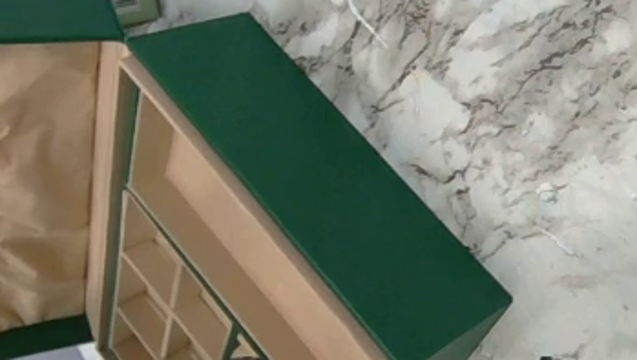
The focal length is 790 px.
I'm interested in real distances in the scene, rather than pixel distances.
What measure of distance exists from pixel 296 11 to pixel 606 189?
0.152m

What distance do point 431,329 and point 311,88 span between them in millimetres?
118

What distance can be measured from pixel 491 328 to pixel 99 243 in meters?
0.214

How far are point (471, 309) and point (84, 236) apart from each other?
9.22 inches

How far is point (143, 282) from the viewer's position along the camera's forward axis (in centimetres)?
40.3

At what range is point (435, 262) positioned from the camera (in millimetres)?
290

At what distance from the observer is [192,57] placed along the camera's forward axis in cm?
33.1

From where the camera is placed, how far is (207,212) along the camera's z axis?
363 millimetres

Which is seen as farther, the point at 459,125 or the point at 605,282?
the point at 459,125

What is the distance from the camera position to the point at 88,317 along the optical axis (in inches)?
19.10

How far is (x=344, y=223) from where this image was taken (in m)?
0.292

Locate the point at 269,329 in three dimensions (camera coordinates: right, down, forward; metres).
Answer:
(-0.020, 0.064, 0.337)

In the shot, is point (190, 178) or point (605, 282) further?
point (190, 178)

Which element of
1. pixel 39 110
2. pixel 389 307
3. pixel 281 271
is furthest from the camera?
pixel 39 110

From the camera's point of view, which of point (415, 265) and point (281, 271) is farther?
point (281, 271)

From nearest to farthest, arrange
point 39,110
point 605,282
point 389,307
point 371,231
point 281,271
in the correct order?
point 605,282 < point 389,307 < point 371,231 < point 281,271 < point 39,110

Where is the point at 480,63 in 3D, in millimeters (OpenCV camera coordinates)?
(55, -39, 266)

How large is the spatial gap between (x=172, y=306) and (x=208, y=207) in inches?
2.39

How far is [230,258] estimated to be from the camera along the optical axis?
35.6 centimetres

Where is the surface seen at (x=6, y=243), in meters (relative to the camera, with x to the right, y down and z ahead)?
(-0.151, 0.033, 0.409)

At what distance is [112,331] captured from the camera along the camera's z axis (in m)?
0.463

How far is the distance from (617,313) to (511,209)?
0.169ft

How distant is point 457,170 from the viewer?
291mm
